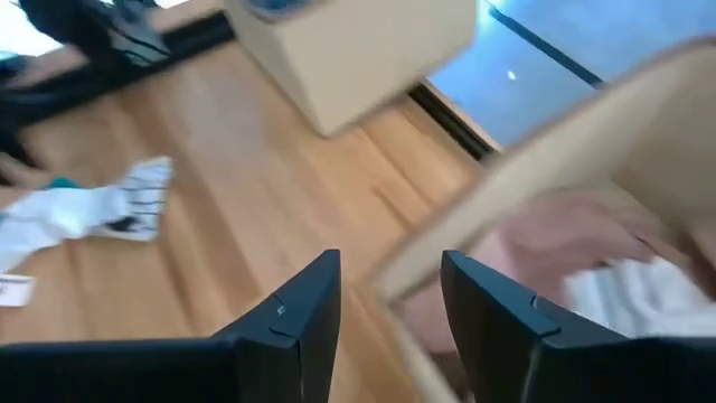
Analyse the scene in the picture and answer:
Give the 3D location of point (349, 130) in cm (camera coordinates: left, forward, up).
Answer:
(2.4, 53.0, 10.5)

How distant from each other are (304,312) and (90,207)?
0.53m

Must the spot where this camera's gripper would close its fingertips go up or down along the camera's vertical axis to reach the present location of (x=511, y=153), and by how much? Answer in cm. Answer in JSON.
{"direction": "up", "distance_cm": 4.9}

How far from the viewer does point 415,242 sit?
0.719 feet

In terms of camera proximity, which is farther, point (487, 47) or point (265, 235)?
point (487, 47)

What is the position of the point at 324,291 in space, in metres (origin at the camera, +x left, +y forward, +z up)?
(0.008, 0.076, -0.019)

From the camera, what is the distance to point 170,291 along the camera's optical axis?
1.382ft

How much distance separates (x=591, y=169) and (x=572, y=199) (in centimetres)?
3.3

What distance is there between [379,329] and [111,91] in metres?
0.59

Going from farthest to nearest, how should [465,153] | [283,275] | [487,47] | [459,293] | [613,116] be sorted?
[487,47] → [465,153] → [283,275] → [613,116] → [459,293]

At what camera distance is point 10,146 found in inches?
13.53

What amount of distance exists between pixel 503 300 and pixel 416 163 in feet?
1.41

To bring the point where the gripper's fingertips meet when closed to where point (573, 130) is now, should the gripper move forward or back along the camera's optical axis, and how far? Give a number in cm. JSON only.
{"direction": "forward", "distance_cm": 13.3}

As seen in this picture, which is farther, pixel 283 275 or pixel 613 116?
pixel 283 275

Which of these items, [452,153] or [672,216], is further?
[452,153]

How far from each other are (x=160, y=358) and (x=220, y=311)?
1.359ft

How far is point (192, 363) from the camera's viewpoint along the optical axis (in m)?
0.03

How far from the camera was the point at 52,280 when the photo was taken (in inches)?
17.13

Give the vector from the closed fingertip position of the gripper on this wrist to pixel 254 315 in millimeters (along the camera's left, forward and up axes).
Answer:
(31, -44, -2)

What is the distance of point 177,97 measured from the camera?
585 mm

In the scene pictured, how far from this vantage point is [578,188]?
0.34 metres

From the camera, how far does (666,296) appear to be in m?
0.28

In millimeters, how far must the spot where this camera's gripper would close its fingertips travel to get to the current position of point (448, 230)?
131

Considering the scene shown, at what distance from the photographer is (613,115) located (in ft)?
0.84

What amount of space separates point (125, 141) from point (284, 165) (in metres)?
0.26

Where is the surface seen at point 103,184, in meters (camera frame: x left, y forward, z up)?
(0.369, 0.505, 0.026)

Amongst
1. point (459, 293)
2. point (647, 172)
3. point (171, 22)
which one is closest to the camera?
point (459, 293)
